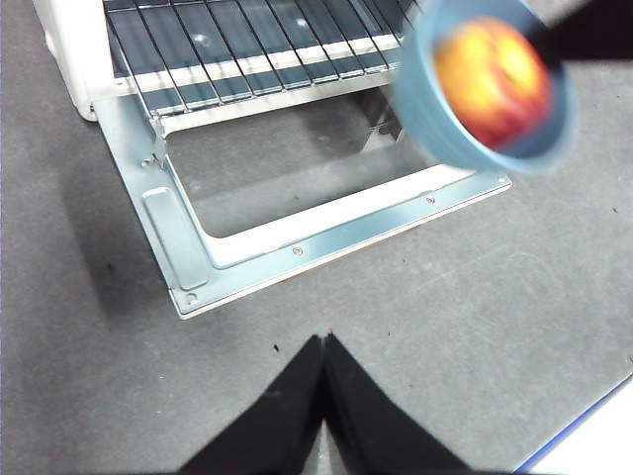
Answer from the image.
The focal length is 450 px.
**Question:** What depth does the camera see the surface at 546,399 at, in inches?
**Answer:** I'd say 14.3 inches.

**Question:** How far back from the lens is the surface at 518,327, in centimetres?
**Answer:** Looks like 38.6 centimetres.

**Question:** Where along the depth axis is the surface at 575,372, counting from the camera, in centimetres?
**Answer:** 38.3 centimetres.

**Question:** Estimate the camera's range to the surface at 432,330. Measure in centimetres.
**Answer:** About 36.1 centimetres.

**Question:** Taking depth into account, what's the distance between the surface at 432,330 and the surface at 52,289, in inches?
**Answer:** I'd say 10.8 inches.

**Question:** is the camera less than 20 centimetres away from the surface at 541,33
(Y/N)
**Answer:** N

